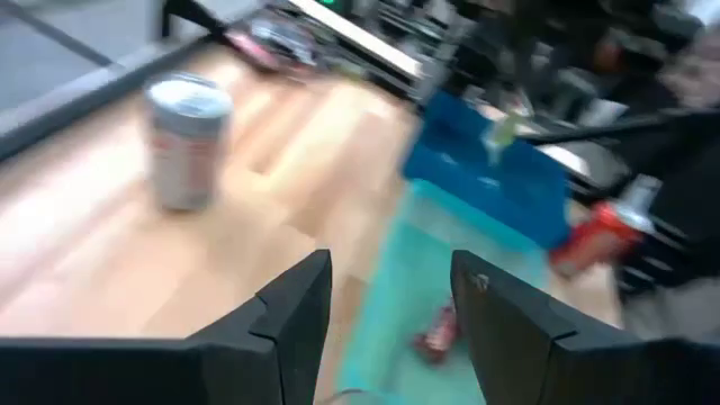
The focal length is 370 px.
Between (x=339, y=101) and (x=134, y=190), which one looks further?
(x=339, y=101)

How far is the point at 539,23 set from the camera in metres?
0.28

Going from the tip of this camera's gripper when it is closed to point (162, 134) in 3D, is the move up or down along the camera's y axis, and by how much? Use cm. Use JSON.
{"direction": "up", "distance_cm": 7.7}

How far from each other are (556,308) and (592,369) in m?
0.02

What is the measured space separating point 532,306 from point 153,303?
323 mm

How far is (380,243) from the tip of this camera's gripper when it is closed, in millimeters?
339

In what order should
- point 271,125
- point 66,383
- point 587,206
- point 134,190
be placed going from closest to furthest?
point 66,383 → point 134,190 → point 271,125 → point 587,206

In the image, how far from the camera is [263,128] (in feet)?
1.60

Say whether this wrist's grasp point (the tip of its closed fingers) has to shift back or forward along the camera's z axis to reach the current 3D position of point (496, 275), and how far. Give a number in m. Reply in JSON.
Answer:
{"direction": "back", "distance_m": 0.023}

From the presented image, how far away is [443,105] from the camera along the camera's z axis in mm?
640

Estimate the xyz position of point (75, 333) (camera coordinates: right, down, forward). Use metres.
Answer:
(-0.217, 0.097, 0.273)

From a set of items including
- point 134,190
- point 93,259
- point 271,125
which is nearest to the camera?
point 93,259

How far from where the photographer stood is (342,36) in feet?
2.33

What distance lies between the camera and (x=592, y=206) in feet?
2.33

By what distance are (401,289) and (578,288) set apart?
31.2 centimetres

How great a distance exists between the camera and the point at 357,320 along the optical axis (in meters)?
0.37

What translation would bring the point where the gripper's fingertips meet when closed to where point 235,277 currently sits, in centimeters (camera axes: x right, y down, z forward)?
(-13.2, 5.0, 24.0)

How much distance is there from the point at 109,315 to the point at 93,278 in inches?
1.43

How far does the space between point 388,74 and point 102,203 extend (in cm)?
52.6

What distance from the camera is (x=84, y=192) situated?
34.0 centimetres

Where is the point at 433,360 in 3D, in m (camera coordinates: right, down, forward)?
(0.073, 0.159, 0.373)

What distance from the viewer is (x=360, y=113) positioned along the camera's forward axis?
0.60 meters

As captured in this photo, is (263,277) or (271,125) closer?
(263,277)

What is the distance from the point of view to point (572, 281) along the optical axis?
549mm

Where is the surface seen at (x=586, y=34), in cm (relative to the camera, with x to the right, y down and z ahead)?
(16.9, -13.0, 27.2)

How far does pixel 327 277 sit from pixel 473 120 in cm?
60.1
